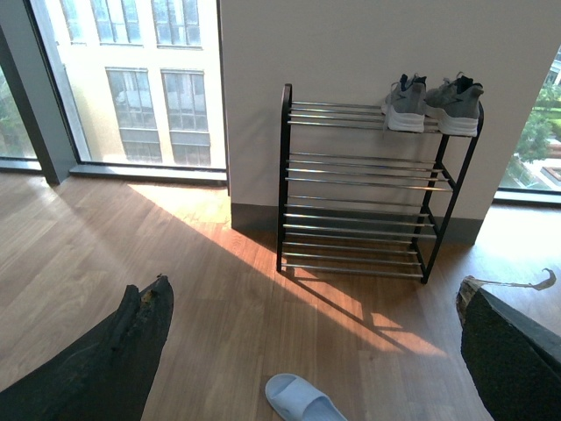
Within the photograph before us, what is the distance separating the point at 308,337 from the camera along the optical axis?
91.6 centimetres

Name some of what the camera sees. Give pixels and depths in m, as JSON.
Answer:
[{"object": "shoe rack", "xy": [286, 176], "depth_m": 1.020}]

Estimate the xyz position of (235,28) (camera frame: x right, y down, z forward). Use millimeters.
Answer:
(-122, -511, 951)

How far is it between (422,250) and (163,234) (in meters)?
0.925

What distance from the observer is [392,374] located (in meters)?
0.832

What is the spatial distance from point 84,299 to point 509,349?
116.5 cm

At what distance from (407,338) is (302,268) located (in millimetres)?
372

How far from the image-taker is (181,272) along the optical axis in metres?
1.125

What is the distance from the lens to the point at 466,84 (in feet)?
2.464

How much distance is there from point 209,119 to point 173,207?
1.527ft

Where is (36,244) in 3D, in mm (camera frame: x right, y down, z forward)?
(-887, 107, 1262)

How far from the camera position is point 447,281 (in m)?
1.079

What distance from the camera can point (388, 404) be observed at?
2.543 feet

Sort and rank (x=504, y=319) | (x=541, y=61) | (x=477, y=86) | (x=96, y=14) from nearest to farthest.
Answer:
(x=504, y=319) < (x=477, y=86) < (x=541, y=61) < (x=96, y=14)

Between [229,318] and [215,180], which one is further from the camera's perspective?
[215,180]

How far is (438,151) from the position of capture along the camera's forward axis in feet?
3.701

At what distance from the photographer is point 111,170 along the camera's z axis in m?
1.723

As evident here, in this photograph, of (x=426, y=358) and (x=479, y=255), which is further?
(x=479, y=255)
